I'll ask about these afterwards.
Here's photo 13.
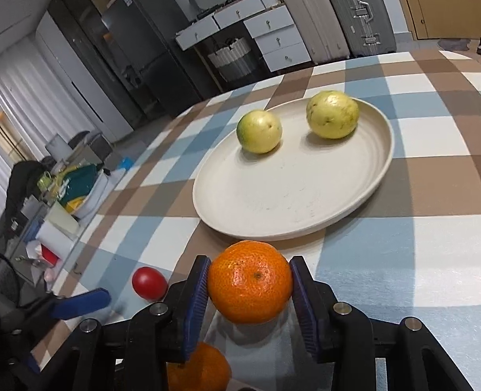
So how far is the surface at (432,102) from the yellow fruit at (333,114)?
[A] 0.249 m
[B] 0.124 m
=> B
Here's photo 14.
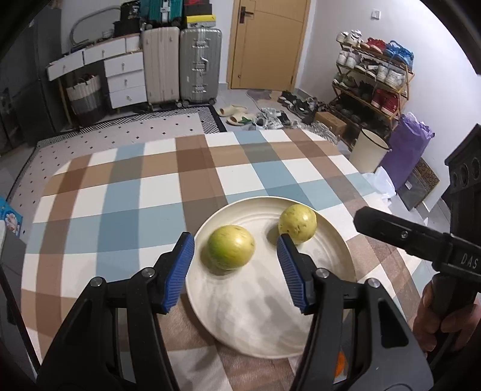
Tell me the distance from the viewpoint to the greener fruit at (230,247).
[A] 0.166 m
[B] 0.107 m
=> A
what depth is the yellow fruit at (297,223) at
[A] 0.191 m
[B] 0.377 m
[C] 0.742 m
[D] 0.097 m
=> A
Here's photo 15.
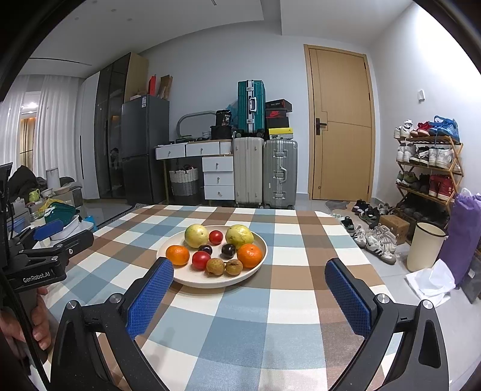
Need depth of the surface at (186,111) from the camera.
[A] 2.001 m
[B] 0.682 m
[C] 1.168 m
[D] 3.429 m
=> A
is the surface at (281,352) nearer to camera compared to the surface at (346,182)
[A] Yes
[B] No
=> A
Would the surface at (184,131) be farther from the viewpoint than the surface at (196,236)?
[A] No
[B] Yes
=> B
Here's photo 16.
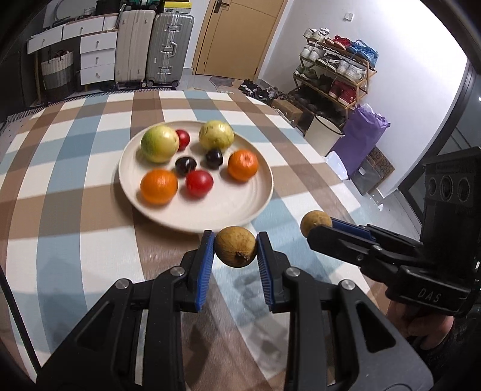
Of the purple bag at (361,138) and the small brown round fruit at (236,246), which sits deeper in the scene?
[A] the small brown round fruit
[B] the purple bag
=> B
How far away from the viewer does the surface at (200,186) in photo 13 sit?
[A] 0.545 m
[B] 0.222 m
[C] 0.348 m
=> B
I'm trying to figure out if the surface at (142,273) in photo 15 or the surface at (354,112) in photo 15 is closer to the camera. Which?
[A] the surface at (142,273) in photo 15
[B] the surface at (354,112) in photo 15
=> A
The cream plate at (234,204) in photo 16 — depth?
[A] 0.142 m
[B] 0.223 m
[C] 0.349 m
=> B
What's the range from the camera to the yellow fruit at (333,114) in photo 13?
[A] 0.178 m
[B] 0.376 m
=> A
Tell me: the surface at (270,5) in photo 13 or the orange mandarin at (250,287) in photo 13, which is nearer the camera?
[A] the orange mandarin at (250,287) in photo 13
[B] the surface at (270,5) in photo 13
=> A
